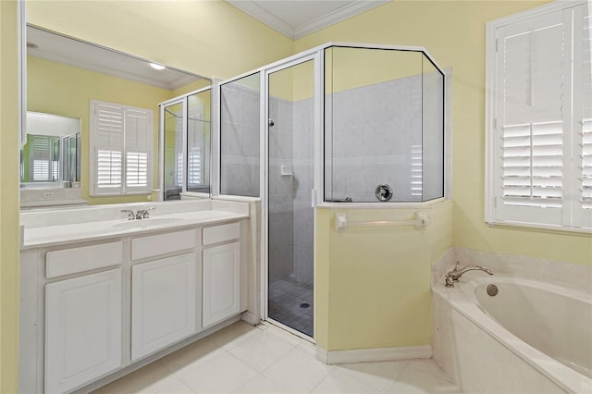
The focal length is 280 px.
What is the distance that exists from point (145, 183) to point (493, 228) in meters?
2.68

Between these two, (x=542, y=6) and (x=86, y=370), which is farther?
(x=542, y=6)

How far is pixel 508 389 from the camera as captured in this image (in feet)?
4.20

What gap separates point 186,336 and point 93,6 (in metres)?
2.25

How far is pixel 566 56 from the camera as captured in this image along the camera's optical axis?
1829 mm

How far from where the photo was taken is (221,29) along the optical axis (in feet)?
8.48

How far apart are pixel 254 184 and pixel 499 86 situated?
2010 mm

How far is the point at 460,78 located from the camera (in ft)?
7.41

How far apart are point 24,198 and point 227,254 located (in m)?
1.25

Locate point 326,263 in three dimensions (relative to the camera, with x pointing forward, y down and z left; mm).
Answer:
(1816, 427, -200)

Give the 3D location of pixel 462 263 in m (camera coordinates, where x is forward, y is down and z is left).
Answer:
(2.28, 0.54, -1.35)

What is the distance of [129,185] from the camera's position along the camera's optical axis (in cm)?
206

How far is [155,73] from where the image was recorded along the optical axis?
84.4 inches

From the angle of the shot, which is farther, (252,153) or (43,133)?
(252,153)

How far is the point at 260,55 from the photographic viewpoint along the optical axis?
2.96m

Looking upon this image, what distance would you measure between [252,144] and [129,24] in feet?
3.93

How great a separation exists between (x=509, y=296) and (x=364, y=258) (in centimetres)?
106

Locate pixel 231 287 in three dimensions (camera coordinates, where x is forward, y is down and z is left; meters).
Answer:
(2.20, 0.71, 0.50)

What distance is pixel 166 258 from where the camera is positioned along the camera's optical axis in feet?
5.84

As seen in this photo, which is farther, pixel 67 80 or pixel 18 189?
pixel 67 80

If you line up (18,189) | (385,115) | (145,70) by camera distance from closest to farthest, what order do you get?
(18,189) → (145,70) → (385,115)

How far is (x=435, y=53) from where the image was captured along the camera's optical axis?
238 cm

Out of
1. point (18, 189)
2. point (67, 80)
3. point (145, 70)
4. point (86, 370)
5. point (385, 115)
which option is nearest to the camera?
point (18, 189)
